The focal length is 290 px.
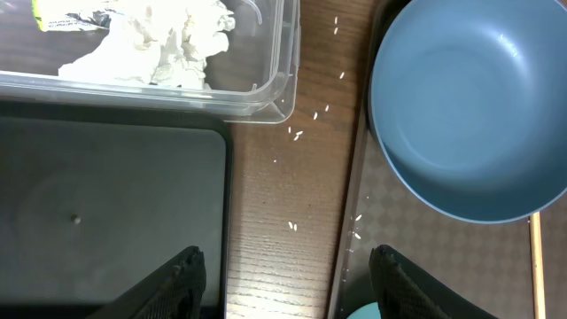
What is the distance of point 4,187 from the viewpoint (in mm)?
237

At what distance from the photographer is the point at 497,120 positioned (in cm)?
27.7

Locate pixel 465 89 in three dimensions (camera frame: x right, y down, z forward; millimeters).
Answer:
(173, -67, 275)

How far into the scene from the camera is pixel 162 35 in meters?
0.203

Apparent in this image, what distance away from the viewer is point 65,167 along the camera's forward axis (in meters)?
0.241

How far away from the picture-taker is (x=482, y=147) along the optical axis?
0.911 feet

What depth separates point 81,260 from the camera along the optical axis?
0.243m

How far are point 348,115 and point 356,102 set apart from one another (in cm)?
1.5

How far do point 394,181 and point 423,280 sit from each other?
0.705 ft

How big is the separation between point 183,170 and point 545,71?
33.6 cm

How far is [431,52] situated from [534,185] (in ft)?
0.505

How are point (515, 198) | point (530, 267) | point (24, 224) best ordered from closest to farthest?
point (24, 224), point (515, 198), point (530, 267)

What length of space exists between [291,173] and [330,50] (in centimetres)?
11.9

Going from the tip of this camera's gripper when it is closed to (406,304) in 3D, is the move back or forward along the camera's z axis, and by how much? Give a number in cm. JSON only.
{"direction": "back", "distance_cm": 2.4}

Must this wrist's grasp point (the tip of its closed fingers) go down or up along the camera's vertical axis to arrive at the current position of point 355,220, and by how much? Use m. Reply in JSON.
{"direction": "down", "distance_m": 0.022}

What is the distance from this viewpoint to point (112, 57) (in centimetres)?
17.0

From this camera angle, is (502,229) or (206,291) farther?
(502,229)

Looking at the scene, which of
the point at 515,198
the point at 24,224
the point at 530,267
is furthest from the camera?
the point at 530,267

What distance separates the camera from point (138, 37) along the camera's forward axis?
0.609 feet

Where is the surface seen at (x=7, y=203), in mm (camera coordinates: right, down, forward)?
(-231, 36, 237)

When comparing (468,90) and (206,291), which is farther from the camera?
(468,90)

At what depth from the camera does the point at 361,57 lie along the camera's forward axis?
0.270 m

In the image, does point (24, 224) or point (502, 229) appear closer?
point (24, 224)

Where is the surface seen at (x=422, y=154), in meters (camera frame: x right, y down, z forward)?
(0.129, -0.005, 0.272)

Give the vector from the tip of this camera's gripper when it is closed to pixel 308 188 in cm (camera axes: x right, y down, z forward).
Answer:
(2.2, -0.8, 17.0)

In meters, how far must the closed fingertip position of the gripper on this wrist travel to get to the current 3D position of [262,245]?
0.173

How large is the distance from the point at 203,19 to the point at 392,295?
8.76 inches
